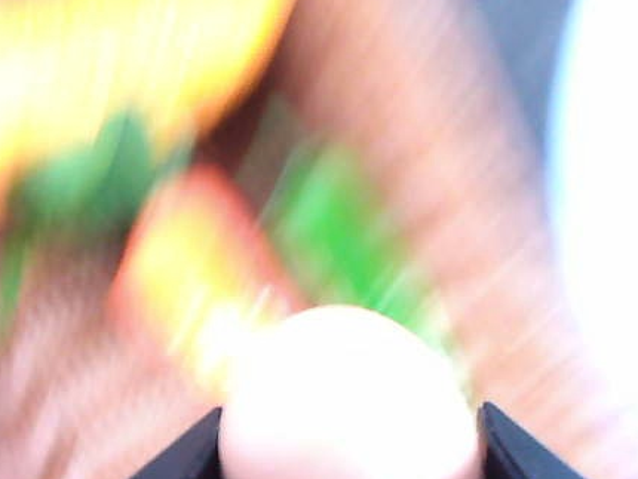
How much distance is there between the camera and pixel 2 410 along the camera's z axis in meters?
0.225

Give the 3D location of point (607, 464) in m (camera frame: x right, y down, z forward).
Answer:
(0.100, 0.078, 0.227)

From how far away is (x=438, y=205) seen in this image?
221 mm

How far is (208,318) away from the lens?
8.20 inches

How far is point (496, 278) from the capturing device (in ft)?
0.719

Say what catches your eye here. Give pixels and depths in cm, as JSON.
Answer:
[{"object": "egg", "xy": [352, 454], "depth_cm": 10.5}]

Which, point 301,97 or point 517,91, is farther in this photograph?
point 517,91

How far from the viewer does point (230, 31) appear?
21.2cm

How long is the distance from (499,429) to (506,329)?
0.117 metres

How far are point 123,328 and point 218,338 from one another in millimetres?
49

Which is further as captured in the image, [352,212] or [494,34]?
[494,34]

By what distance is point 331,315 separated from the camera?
12.9cm

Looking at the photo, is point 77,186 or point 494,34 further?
point 494,34

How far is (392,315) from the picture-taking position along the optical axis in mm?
212

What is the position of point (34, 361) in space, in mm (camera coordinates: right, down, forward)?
(-96, 41, 236)

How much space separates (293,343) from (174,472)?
0.033m

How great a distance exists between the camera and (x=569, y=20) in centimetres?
26.8

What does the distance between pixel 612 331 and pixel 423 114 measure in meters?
0.120
